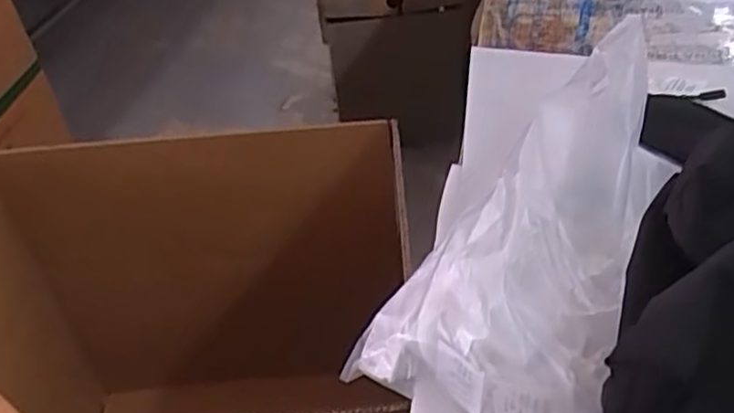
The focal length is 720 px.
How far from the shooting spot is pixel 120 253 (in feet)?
3.70

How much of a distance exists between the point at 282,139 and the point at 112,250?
0.34 metres

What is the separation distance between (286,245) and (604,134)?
24.29 inches

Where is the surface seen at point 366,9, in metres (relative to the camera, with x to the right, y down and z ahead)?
(0.000, -0.486, 1.774)

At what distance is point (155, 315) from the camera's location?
3.838 ft

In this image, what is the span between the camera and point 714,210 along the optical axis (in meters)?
0.40

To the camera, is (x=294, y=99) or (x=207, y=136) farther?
(x=294, y=99)

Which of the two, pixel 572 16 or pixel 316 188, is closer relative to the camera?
pixel 572 16

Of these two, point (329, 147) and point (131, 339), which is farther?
point (131, 339)

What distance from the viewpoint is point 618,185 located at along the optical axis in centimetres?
52.1

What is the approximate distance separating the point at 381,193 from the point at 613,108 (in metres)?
0.53

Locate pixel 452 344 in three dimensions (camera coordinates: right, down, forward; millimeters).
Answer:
(53, 85, 441)

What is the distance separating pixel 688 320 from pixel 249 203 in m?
0.80

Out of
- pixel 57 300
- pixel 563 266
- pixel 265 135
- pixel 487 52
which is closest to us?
pixel 563 266

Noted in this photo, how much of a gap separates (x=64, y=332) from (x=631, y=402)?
1.06m

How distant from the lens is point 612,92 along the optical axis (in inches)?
21.38

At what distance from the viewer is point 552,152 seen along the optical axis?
0.54 m

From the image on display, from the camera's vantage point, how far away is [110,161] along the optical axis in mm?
1062

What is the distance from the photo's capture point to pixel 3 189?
3.627 ft

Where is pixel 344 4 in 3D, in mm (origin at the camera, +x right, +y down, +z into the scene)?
(-55, -504, 1791)

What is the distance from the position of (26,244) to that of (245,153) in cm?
38.8

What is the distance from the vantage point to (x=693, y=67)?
768 millimetres

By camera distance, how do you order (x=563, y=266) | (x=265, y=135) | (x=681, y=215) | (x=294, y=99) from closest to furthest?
(x=681, y=215) → (x=563, y=266) → (x=265, y=135) → (x=294, y=99)
